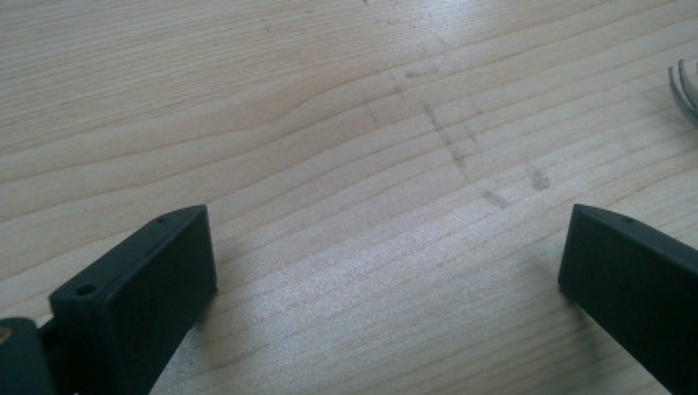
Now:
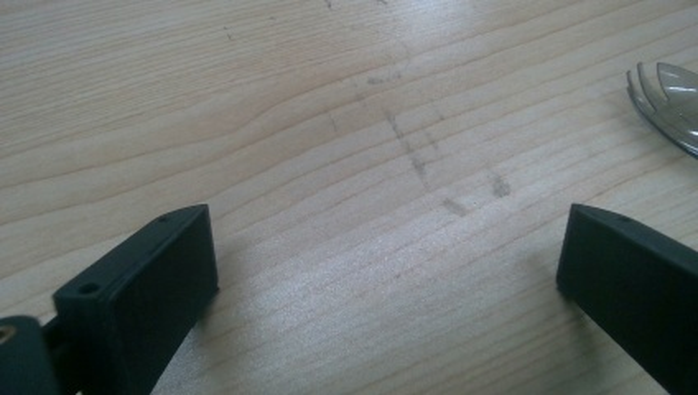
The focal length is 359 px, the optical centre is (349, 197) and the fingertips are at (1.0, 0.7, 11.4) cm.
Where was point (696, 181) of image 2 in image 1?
out of view
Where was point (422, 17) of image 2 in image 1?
[457, 13]
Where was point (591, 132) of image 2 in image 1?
[630, 129]
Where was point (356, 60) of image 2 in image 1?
[393, 53]
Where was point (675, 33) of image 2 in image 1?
out of view
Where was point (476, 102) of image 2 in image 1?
[514, 97]
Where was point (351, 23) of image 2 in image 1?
[387, 18]
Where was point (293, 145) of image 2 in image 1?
[334, 135]
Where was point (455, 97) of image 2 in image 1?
[493, 92]
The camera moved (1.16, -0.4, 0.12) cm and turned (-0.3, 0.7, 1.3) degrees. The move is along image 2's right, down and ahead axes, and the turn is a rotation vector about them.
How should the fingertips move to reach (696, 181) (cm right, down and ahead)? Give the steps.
Same point in image 1: out of view, so can't triangulate
Depth ≈ 11.4 cm
Right of the camera = (x - centre x) · depth / focal length = (696 - 349) · 11.4 / 359 = 11.0 cm
Down from the camera = (y - centre y) · depth / focal length = (181 - 197) · 11.4 / 359 = -0.5 cm
From the fingertips = (right, down, depth) - fingertips = (11.0, -0.5, 11.4) - (1.0, 0.7, 11.4) = (10.0, -1.2, 0.0) cm
Would the fingertips close on that exact spot? no
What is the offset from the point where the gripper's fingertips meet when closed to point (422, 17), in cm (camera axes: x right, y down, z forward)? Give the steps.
Same point in image 1: (457, 13)
Lens distortion: small
Without the rotation = (457, 13) rotated by (0.3, -0.7, -1.3) degrees = (448, 9)
Shift in x = 448 - 422 = 26 px
Pixels from centre = 448 - 349 = 99 px
Depth = (focal length · move right - pixels from centre · move ahead) / shift = (359 · 1.16 - 99 · 0.12) / 26 = (416.44 - 11.88) / 26 = 404.56 / 26 = 15.6 cm
Right of the camera = (x - centre x) · depth / focal length = (422 - 349) · 15.6 / 359 = 3.2 cm
Down from the camera = (y - centre y) · depth / focal length = (17 - 197) · 15.6 / 359 = -7.8 cm
From the fingertips = (right, down, depth) - fingertips = (3.2, -7.8, 15.6) - (1.0, 0.7, 11.4) = (2.2, -8.5, 4.2) cm
Would the fingertips close on that exact spot? no
